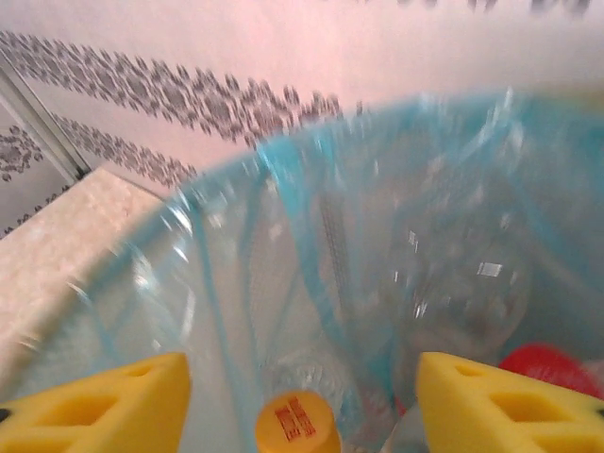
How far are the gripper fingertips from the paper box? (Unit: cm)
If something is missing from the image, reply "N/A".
N/A
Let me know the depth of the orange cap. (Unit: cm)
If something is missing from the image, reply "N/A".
It's 13.3 cm away.
